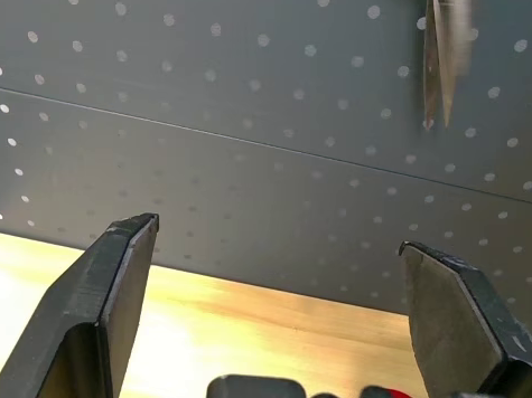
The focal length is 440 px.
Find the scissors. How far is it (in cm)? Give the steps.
Pixel: (447, 48)
Opposite edges: (425, 37), (471, 42)
Span in pixels = sqrt((471 - 425)^2 + (42 - 37)^2) = 46 px
Actual span ≈ 2.2 cm
Distance = focal length * actual span / span in pixels = 440 * 2.2 / 46 = 21.0 cm
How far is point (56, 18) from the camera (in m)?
0.22
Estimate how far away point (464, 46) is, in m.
0.21
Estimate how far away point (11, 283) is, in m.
0.31
